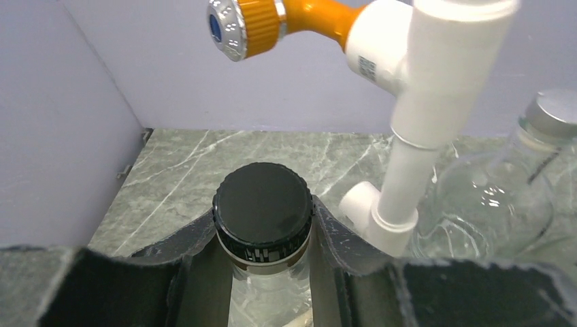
<question>Suppose a radar at the camera lens pinged once. Would the echo off the bottle near (487,211) arrive after the echo off the black cap near (263,211)?</question>
<answer>yes</answer>
<question>Printed on a clear overhead transparency and flipped over, which side of the bottle near (487,211) would the black cap near (263,211) show up on, right or left?</question>
<answer>right</answer>
<question>If columns are counted from the image's left edge, is the black cap near (263,211)'s column number minus the bottle near (487,211)'s negative or positive?</question>
<answer>negative</answer>
